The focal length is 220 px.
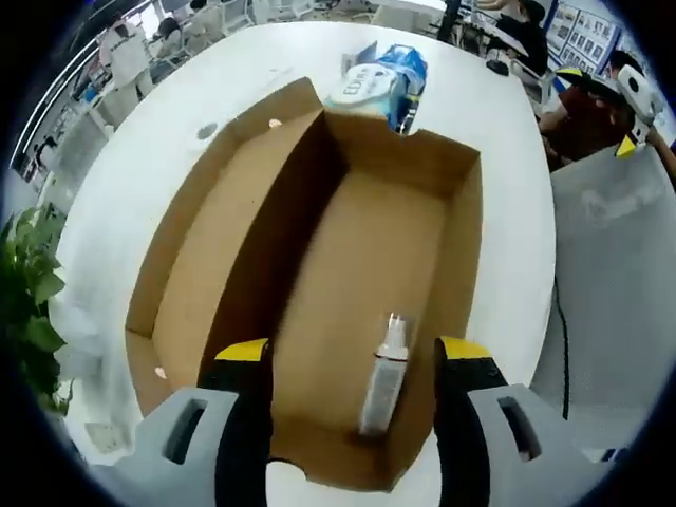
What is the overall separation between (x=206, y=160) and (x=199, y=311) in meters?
0.197

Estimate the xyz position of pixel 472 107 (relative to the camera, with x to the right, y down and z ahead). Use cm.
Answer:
(23.9, -26.6, 32.2)

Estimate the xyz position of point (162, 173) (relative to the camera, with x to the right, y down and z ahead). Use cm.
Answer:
(-31.8, -12.2, 26.8)

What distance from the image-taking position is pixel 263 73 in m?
0.357

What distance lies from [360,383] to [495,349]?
15.4cm

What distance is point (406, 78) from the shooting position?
267mm

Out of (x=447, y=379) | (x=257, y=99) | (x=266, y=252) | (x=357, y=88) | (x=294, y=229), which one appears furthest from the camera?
(x=257, y=99)

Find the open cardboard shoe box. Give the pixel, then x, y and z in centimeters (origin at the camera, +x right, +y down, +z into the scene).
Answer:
[453,227], at (10.1, -1.7, 19.8)

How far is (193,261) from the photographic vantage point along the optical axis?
0.177 meters

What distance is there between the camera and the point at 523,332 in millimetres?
195

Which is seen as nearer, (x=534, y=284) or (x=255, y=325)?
(x=255, y=325)

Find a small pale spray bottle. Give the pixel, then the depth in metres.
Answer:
(382, 372), 0.162 metres

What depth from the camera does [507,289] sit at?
0.212m

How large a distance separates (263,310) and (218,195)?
14.1 cm

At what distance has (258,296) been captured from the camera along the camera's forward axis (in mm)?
169

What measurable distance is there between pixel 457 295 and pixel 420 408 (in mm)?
86

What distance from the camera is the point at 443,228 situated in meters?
0.231

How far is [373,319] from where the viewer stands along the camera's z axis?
201 mm

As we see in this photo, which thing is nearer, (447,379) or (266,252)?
(447,379)
